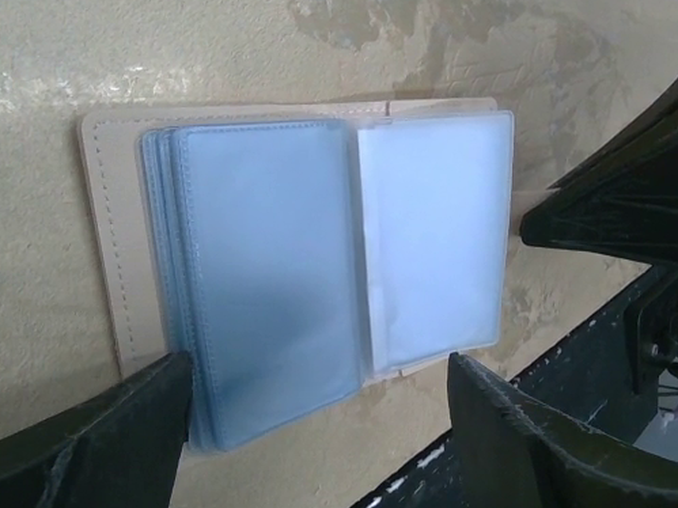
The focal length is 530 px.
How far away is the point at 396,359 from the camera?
0.198 m

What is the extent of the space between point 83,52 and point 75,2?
0.037ft

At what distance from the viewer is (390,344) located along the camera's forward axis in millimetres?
195

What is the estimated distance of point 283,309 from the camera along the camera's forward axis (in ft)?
0.540

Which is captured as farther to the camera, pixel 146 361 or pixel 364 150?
pixel 364 150

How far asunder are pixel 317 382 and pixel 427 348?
0.172 ft

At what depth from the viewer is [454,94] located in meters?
0.222

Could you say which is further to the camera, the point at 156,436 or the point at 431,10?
the point at 431,10

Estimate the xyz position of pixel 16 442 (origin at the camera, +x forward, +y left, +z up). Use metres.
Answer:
(0.084, 0.052, -0.030)

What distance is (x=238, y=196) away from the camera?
0.152 metres

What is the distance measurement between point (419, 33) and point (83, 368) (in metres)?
0.164

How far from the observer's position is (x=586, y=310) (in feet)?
1.073

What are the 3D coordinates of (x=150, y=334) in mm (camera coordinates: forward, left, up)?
(148, 53, -23)

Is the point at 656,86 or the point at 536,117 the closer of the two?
the point at 536,117

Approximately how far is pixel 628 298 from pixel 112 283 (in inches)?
13.51

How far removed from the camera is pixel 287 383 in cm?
16.8

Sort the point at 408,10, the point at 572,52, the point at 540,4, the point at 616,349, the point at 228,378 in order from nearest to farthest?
the point at 228,378 < the point at 408,10 < the point at 540,4 < the point at 572,52 < the point at 616,349

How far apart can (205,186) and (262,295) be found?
0.036 metres

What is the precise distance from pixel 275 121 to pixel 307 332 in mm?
66

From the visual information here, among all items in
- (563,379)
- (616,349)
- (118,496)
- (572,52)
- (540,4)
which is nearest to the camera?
(118,496)

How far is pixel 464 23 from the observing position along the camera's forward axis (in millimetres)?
221

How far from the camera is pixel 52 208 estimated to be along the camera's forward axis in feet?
0.426

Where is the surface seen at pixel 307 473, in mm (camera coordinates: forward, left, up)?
(192, 12, -81)
